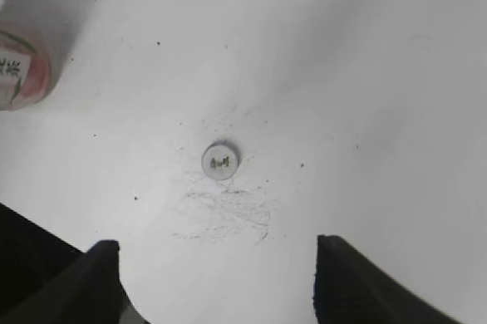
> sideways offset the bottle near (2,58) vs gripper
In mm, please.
Best guess: 129 millimeters left.
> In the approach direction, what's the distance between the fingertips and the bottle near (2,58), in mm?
Approximately 165 millimeters.
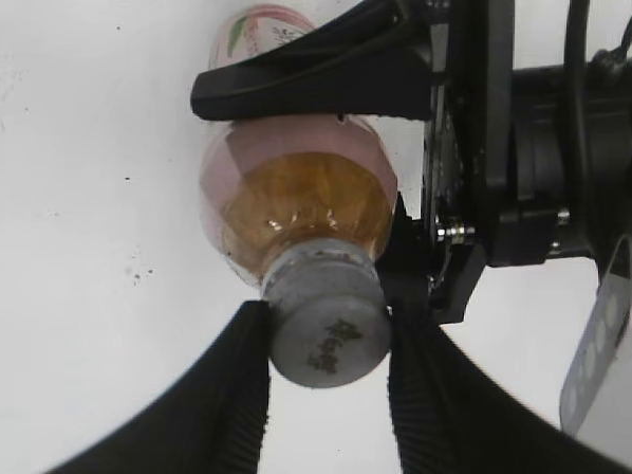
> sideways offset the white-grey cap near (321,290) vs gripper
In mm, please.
Best guess: 2 millimeters left.
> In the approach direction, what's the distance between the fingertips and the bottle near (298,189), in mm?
Approximately 31 millimeters.
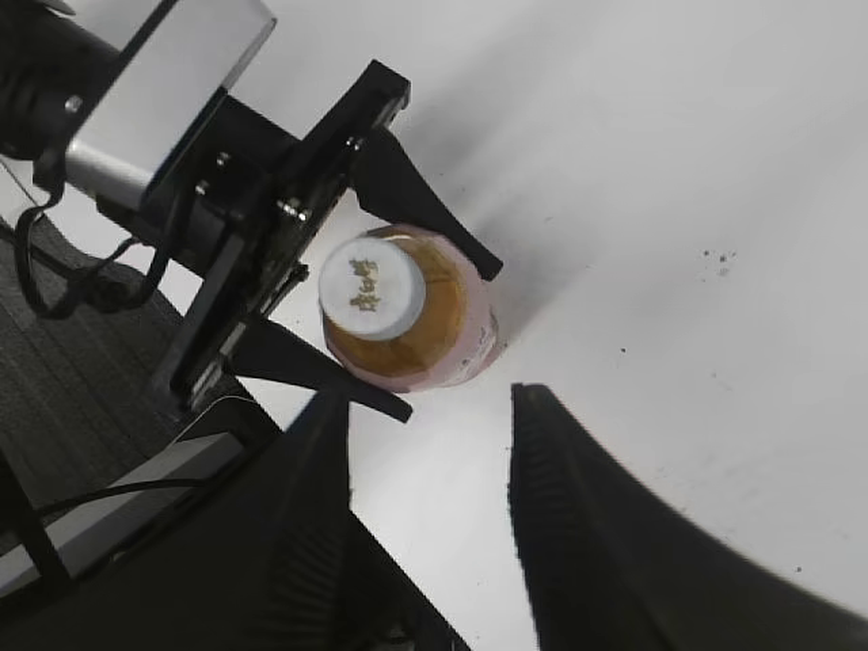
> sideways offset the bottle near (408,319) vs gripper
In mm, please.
Best guess: 5 millimeters left.
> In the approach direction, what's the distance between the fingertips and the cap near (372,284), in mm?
Approximately 79 millimeters.
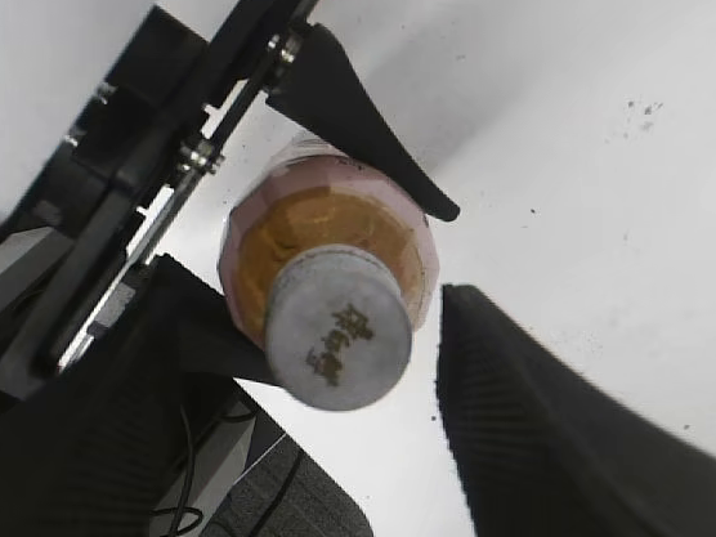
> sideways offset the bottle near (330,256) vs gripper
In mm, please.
Best guess: 4 millimeters right.
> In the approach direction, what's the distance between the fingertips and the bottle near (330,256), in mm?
Approximately 16 millimeters.
